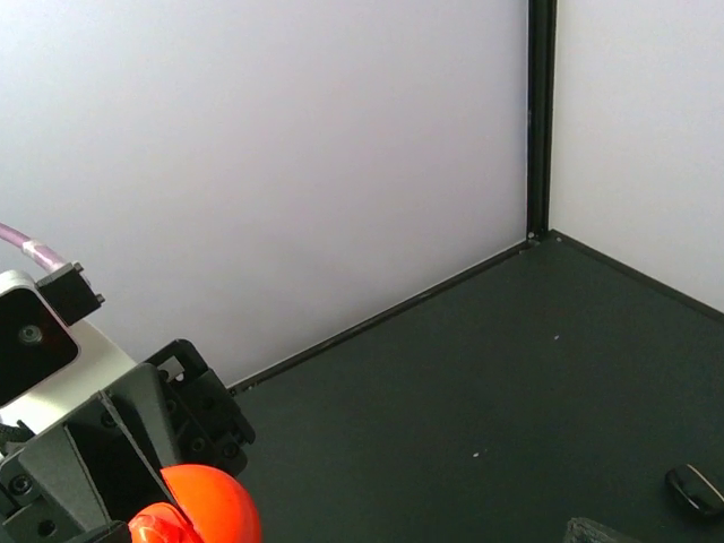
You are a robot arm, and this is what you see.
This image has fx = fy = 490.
**hey which is further back, pixel x=129, y=96 or pixel x=307, y=190
Reply in plain English.**
Comparing pixel x=129, y=96 with pixel x=307, y=190, the object at greater depth is pixel x=307, y=190.

**the depth at pixel x=105, y=106 (centimetres)? Reply in plain English.**
Pixel x=105, y=106 appears at a camera distance of 53.9cm.

**Report the depth difference of pixel x=115, y=130 with respect to pixel x=155, y=471. In centimetres, please. Reply in plain English.**
Pixel x=115, y=130 is farther from the camera than pixel x=155, y=471 by 38.8cm.

**Answer this for the image: pixel x=651, y=447 closer to the camera than pixel x=114, y=334?**
Yes

**If you stretched a string from pixel x=307, y=190 straight to pixel x=114, y=334, how long would it be (centimetres)? Reply in plain English.**
The actual distance between pixel x=307, y=190 and pixel x=114, y=334 is close to 34.1cm.

